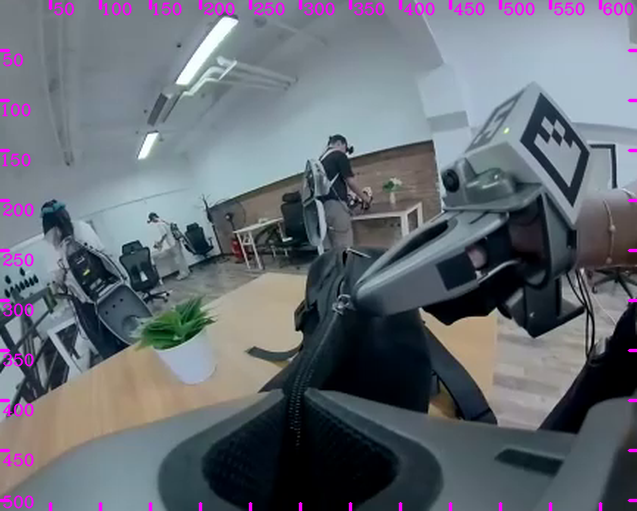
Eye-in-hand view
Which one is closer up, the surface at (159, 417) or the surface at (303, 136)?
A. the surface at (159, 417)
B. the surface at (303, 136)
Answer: A
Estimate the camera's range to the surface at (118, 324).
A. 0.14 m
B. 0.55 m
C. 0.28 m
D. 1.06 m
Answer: D
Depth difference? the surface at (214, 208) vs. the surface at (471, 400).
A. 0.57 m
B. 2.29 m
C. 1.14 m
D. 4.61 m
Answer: D
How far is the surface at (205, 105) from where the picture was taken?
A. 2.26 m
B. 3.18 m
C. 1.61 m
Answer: B
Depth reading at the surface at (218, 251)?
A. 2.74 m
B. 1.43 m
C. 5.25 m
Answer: C
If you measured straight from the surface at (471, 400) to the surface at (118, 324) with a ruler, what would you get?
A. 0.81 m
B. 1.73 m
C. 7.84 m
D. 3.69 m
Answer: B
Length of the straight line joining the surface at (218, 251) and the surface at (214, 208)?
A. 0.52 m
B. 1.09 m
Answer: B
